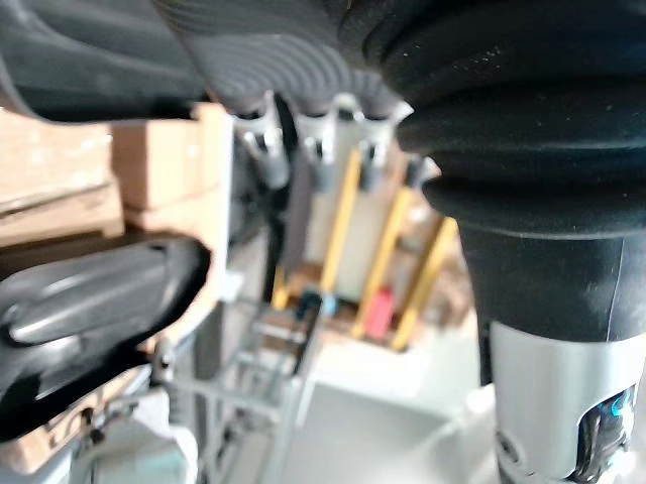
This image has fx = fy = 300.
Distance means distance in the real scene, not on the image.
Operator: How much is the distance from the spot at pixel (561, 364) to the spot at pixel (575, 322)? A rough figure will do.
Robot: 13 mm
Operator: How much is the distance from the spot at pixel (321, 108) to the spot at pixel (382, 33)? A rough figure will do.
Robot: 55 mm
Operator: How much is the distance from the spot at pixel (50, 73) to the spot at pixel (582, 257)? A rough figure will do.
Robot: 280 mm
